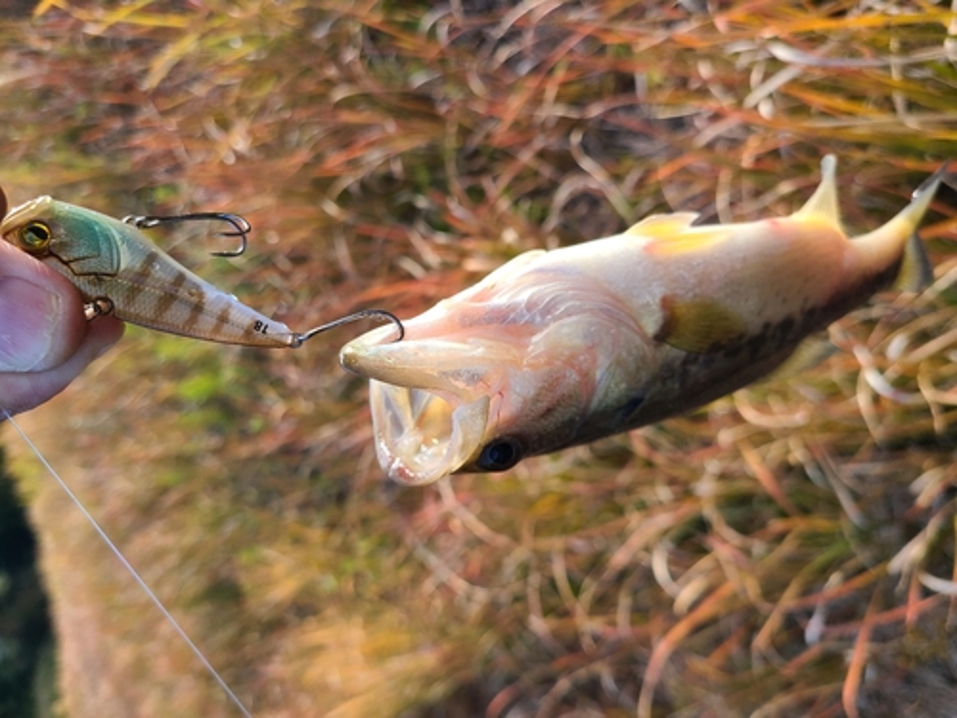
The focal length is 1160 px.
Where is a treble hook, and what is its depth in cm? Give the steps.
Pixel: (192, 217)
Opposite edges: (125, 217), (251, 230)
Size in pixels = √((251 − 125)² + (230 − 217)²) = 127 px
True size ≈ 2.2 cm
Distance = focal length × true size / size in pixels = 1160 × 2.2 / 127 = 20.1 cm
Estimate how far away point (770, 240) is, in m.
0.242
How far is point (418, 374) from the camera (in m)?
0.198
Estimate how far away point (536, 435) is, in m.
0.213
